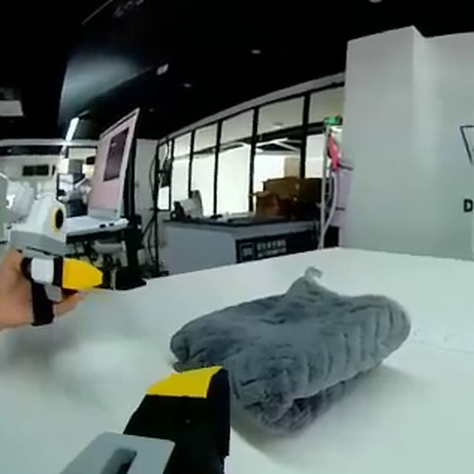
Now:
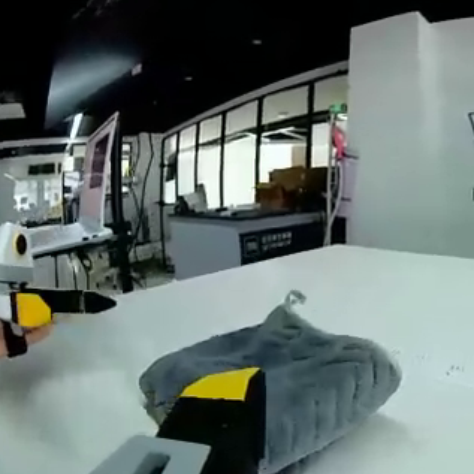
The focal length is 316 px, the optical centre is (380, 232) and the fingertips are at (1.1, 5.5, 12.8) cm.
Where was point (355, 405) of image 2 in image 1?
[376, 342]
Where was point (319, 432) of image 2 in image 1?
[349, 360]
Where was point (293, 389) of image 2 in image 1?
[324, 327]
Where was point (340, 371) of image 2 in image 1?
[363, 315]
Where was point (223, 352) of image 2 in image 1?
[255, 312]
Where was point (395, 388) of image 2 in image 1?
[407, 333]
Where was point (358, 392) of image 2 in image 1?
[378, 331]
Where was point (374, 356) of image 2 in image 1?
[389, 305]
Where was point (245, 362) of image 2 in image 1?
[278, 318]
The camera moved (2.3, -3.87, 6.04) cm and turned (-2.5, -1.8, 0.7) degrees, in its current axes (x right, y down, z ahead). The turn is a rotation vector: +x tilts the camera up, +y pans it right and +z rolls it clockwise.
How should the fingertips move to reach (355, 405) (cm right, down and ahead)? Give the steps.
Match in image 1: (376, 342)
Lens distortion: too large to triangulate
Depth: about 19.2 cm
Right of the camera: about -1.7 cm
Down from the camera: about 11.8 cm
Offset = (right, down, depth) - fingertips = (-1.7, 11.8, 19.2) - (1.1, 5.5, 12.8) = (-2.8, 6.3, 6.4) cm
Between the fingers? no
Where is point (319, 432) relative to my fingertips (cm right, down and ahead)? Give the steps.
Match in image 1: (349, 360)
Lens distortion: too large to triangulate
Depth: about 16.7 cm
Right of the camera: about -3.8 cm
Down from the camera: about 12.6 cm
Offset = (right, down, depth) - fingertips = (-3.8, 12.6, 16.7) - (1.1, 5.5, 12.8) = (-4.9, 7.1, 3.9) cm
Between the fingers? no
